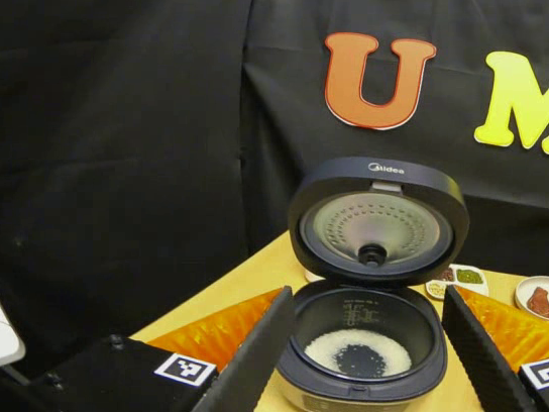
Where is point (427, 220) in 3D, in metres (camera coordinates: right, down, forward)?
(0.173, 0.023, 0.340)

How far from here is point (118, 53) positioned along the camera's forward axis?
647 mm

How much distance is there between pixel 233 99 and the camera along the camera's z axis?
0.944 metres

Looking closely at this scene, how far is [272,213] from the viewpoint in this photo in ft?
3.562

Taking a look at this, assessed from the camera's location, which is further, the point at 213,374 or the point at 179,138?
the point at 179,138

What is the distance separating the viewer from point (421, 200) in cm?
30.3

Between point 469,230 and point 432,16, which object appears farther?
point 469,230

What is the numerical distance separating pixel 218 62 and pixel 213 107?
0.497 ft

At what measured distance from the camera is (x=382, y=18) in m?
0.708

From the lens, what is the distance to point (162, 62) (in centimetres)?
74.3

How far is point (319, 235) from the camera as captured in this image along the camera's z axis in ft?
1.389

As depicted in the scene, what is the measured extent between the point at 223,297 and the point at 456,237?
477 mm

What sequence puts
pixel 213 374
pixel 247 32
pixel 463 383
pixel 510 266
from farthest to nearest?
1. pixel 247 32
2. pixel 510 266
3. pixel 463 383
4. pixel 213 374

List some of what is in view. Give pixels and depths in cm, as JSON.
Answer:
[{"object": "rice cooker", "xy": [361, 369], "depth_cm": 40.8}]

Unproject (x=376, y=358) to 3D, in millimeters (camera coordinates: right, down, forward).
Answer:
(130, 270, 425)

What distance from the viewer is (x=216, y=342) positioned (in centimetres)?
11.0

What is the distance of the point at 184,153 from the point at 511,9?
40.16 inches

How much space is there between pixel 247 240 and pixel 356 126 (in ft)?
2.031
